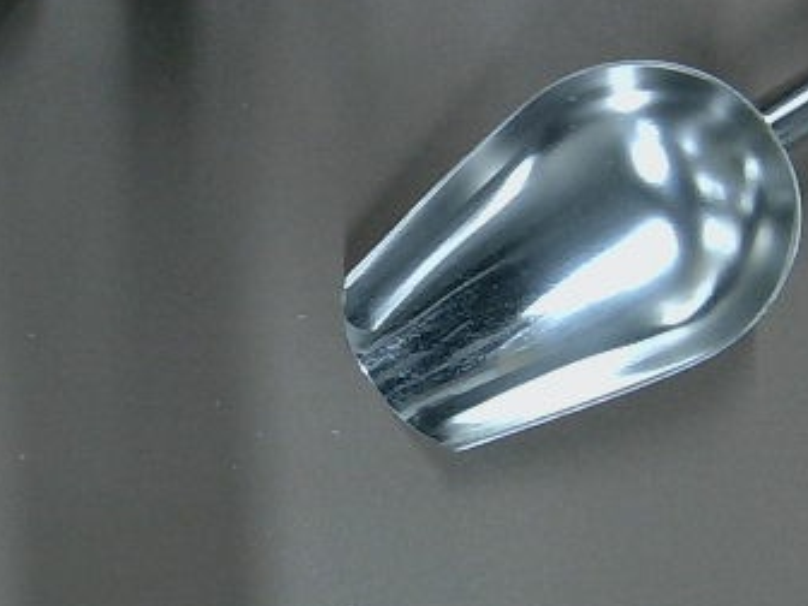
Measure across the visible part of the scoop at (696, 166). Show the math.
Physical span ≈ 8.6 cm
Opposite edges: (656, 62), (757, 323)
Apparent span = sqrt((757 - 656)^2 + (323 - 62)^2) = 280 px
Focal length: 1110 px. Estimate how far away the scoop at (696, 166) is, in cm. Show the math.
Distance from the camera = focal length * physical span / apparent span = 1110 * 8.6 / 280 = 34.1 cm
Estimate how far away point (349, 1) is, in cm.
38.8
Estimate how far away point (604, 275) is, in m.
0.363
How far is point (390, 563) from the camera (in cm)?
39.5
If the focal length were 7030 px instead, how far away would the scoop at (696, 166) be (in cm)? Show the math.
Distance from the camera = focal length * physical span / apparent span = 7030 * 8.6 / 280 = 215.9 cm
